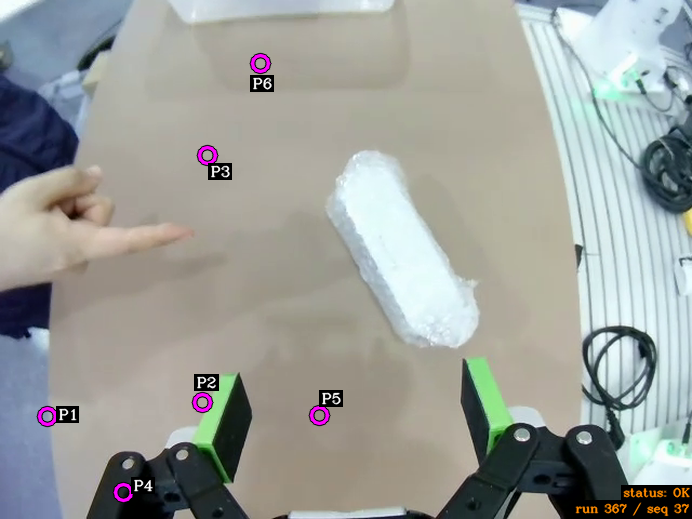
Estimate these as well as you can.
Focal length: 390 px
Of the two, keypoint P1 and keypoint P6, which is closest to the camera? keypoint P6
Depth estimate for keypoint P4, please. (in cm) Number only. 7.6
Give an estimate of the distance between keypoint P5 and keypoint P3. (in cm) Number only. 29.7
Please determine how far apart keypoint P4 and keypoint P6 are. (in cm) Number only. 46.8
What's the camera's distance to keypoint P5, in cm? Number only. 35.1
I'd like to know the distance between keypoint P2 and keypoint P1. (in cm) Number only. 152.1
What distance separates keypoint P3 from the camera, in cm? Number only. 40.2
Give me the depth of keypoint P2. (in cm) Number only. 35.1
